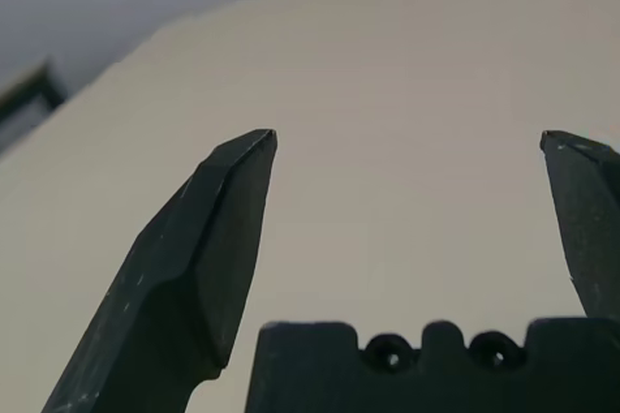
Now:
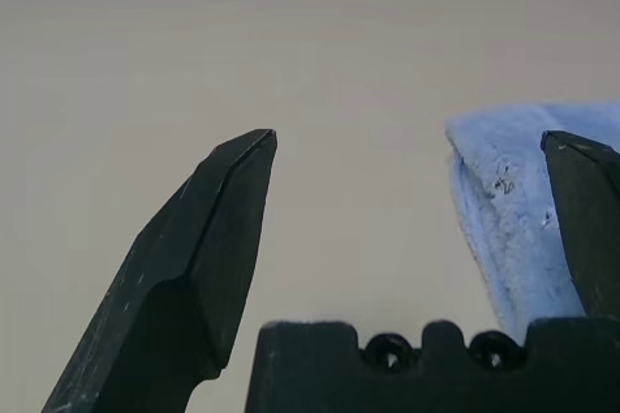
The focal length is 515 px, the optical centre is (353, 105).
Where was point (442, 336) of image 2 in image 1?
on the gripper
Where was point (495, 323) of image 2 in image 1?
out of view
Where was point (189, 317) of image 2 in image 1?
on the gripper
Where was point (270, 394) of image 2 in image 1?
on the gripper
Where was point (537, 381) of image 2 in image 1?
on the gripper
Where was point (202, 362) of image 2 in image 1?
on the gripper
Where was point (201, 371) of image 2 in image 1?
on the gripper
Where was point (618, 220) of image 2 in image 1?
on the gripper
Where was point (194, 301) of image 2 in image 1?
on the gripper
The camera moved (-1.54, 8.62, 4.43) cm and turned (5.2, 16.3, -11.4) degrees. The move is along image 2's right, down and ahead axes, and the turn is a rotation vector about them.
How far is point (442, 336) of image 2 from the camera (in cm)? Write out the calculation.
In image 1: it moves with the camera, so can't triangulate
Depth by eye ~ 6.2 cm
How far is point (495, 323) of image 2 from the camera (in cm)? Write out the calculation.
In image 1: out of view, so can't triangulate
Depth by eye ~ 17.6 cm
